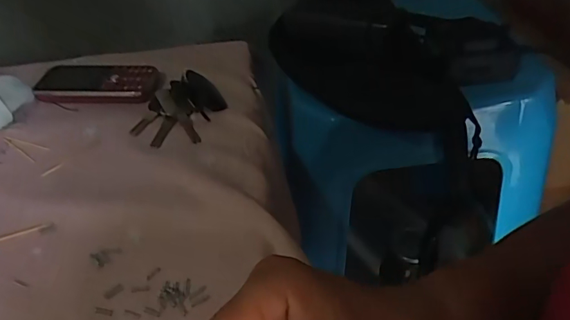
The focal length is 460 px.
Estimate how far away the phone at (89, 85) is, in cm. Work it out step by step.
Edge pixels: (35, 84), (160, 83)
Physical size across the line of sight ≈ 12.9 cm
Apparent size = √((160 - 35)² + (84 - 83)²) = 125 px
Depth = focal length · physical size / apparent size = 460 · 12.9 / 125 = 47.5 cm
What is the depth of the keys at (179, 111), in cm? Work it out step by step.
Edge pixels: (205, 77), (151, 146)
Physical size across the line of sight ≈ 8.3 cm
Apparent size = √((205 - 151)² + (146 - 77)²) = 88 px
Depth = focal length · physical size / apparent size = 460 · 8.3 / 88 = 43.4 cm
